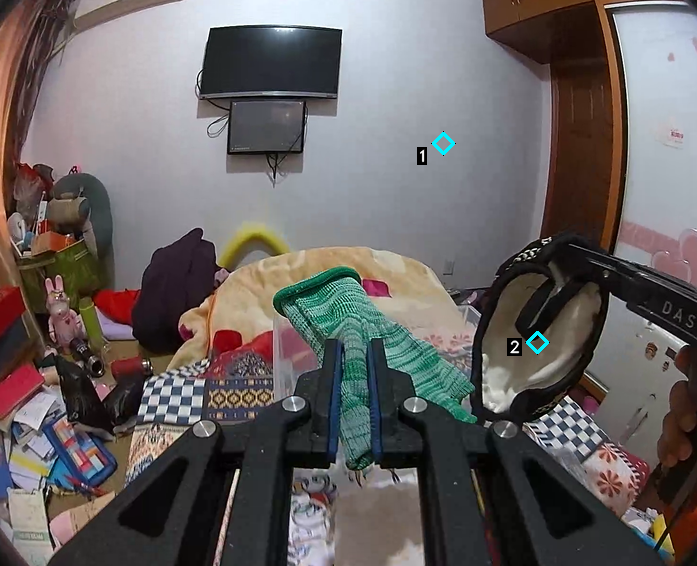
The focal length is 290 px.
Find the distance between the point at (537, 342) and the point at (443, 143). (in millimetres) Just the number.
1783
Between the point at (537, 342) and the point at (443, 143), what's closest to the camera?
point at (537, 342)
